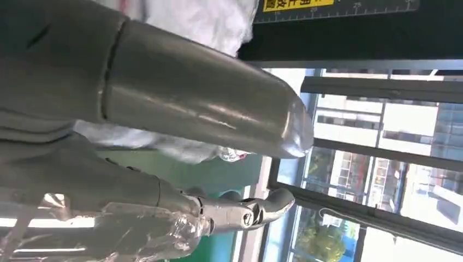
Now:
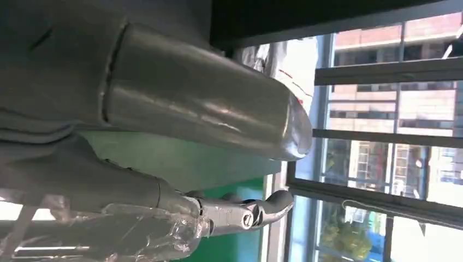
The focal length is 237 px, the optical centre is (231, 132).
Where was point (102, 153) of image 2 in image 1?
hidden
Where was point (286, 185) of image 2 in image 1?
[269, 186]
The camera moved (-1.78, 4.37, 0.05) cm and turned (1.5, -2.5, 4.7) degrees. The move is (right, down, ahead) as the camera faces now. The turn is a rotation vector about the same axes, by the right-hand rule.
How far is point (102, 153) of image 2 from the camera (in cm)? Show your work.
Same point in image 1: hidden, so can't triangulate
Depth by eye ≈ 29.3 cm
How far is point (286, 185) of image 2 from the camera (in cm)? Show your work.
Same point in image 1: (269, 186)
Lens distortion: small
Without the rotation = (269, 186) rotated by (-1.5, 2.5, -4.7) degrees = (285, 189)
Shift in y = 189 - 185 = 4 px, too small to triangulate
Depth by eye ≈ 230.3 cm
